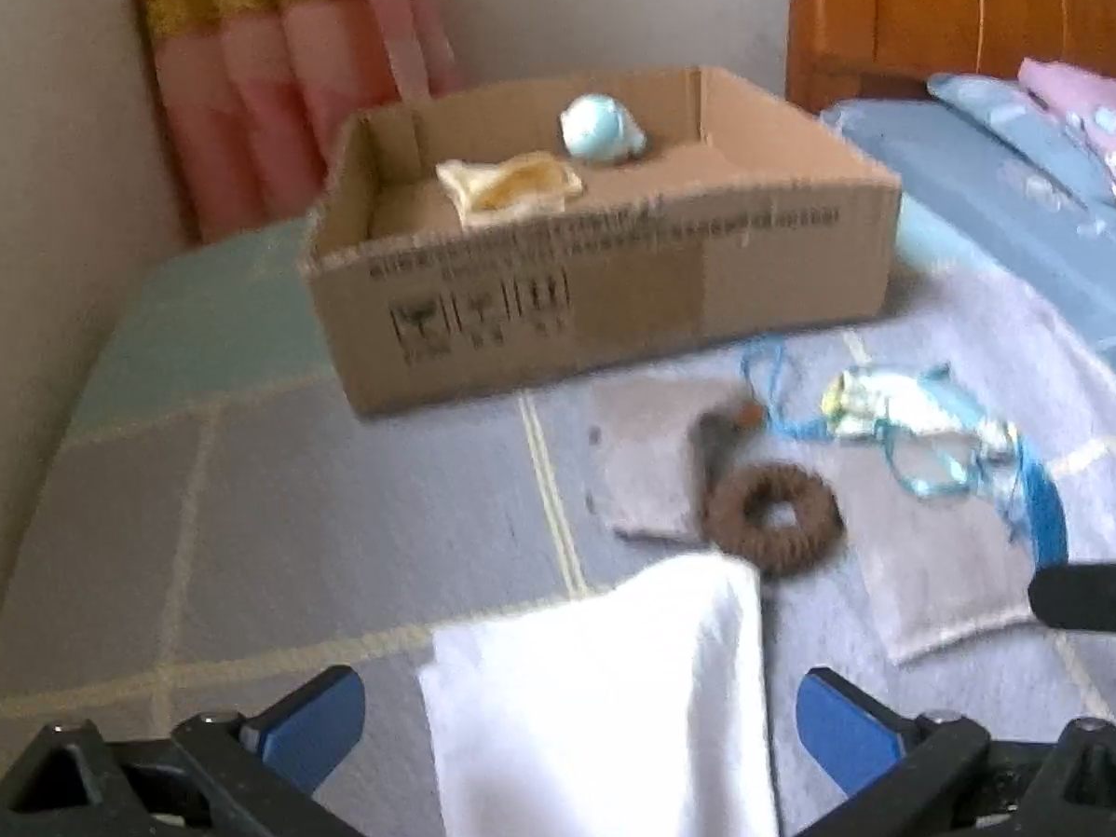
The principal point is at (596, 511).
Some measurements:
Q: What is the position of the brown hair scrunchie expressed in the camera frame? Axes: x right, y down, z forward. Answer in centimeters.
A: (5.0, -0.1, 22.1)
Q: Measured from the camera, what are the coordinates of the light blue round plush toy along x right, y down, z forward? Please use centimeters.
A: (1.4, -24.7, 40.6)
